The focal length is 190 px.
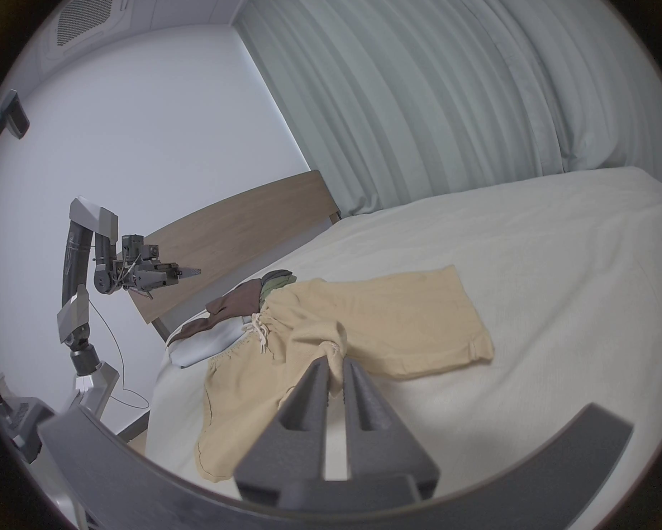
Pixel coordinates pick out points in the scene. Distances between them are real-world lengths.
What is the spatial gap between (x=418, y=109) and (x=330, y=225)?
3.304 ft

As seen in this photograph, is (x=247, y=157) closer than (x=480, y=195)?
No

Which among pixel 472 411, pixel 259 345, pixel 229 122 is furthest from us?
pixel 229 122

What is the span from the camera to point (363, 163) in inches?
45.88

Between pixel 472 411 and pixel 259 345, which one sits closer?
pixel 472 411

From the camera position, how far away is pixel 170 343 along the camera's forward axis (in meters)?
0.493

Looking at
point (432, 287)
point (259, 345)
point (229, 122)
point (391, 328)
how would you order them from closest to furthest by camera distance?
1. point (391, 328)
2. point (432, 287)
3. point (259, 345)
4. point (229, 122)

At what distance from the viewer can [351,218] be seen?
4.435 feet

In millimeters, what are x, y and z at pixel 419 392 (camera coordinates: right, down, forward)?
(89, 128, 153)

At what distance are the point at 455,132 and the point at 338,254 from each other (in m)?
0.866

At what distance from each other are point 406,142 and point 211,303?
1.245 metres

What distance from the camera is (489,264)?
267 mm

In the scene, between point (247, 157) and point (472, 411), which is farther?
point (247, 157)

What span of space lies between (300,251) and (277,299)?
2.183 ft

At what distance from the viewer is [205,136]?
941 mm

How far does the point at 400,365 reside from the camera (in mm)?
166

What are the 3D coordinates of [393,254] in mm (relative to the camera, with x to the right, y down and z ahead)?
(171, -29, 494)

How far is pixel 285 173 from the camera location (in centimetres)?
130.4

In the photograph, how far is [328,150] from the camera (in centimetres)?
123.0

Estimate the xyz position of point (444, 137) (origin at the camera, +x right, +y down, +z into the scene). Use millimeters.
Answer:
(581, -653, 743)

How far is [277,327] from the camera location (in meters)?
0.361

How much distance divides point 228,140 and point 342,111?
2.618ft

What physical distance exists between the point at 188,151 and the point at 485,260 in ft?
4.957
